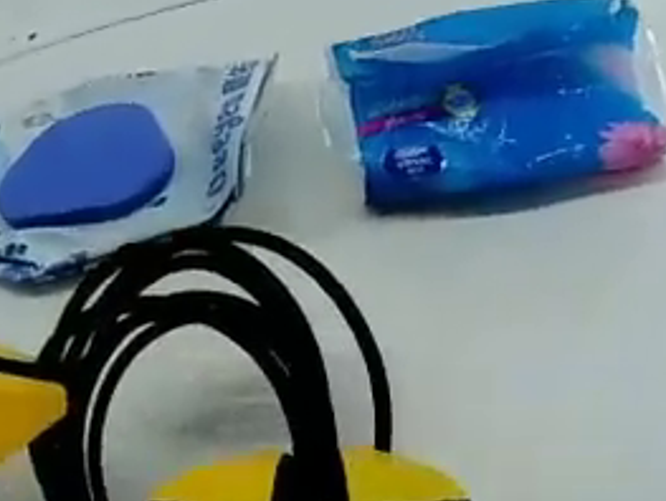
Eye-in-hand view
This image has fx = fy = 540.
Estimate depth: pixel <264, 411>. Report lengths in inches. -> about 7.3 inches
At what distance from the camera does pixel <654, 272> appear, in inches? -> about 7.2 inches
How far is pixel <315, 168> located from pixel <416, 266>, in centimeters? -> about 7.2 centimeters
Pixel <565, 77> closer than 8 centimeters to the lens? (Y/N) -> N
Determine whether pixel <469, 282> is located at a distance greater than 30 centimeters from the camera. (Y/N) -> N
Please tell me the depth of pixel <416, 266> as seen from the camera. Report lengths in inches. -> about 8.1 inches
